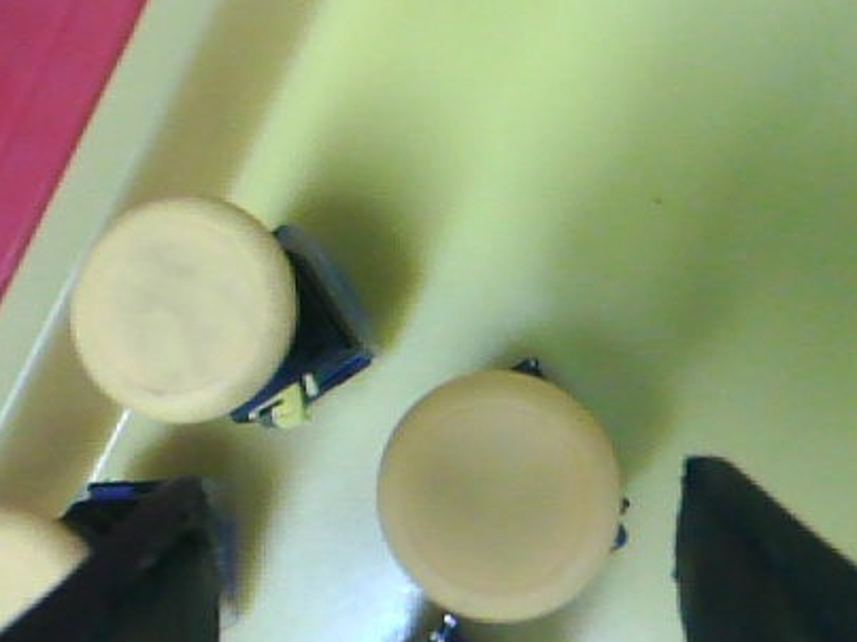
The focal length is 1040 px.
Q: Based on the image, should the gripper go left or right to approach the yellow plastic tray at (x=702, y=94)?
A: Right.
Q: Could the fingertips reach the yellow-capped button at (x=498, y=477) by traveling at most 2.6 cm in a straight line? (yes/no)
A: No.
Q: Determine whether the yellow plastic tray at (x=702, y=94) is down or up from the yellow-capped button in the image.
A: Up.
